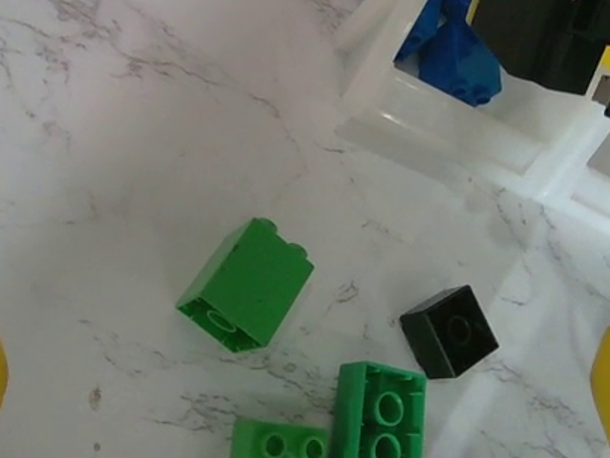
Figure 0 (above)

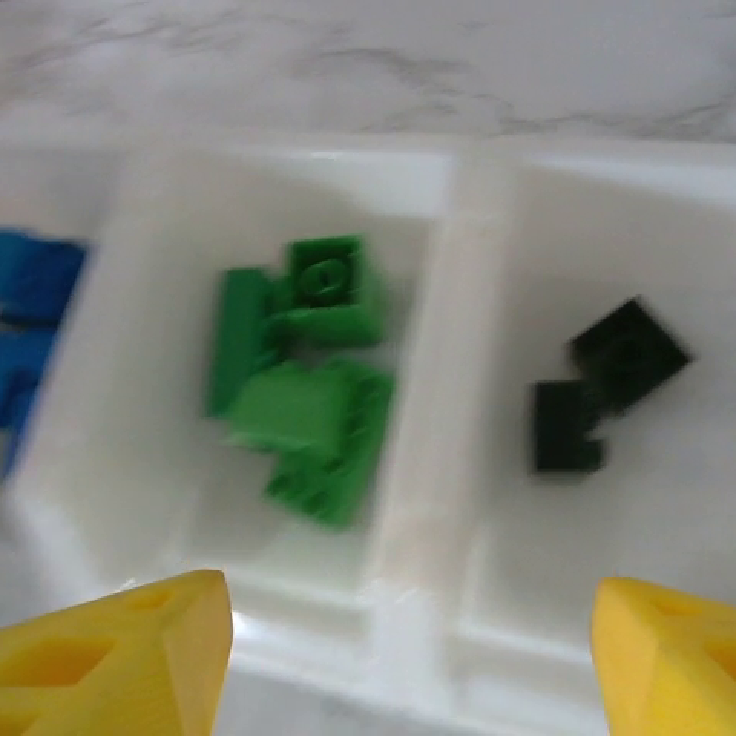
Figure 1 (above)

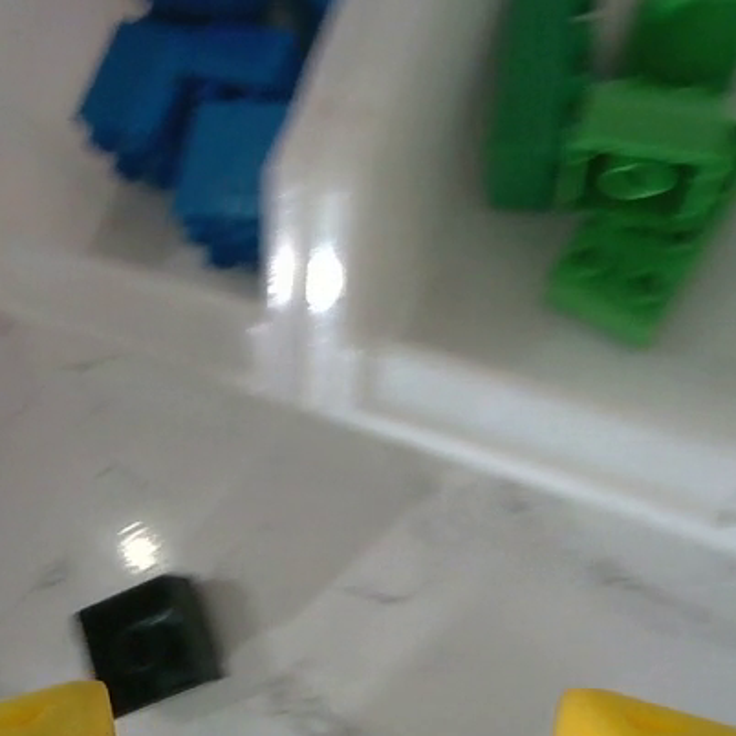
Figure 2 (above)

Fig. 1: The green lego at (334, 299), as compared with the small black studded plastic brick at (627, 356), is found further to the left in the image.
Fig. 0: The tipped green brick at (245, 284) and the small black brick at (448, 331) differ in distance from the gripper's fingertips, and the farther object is the small black brick.
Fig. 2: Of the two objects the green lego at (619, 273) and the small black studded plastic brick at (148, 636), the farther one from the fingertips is the green lego.
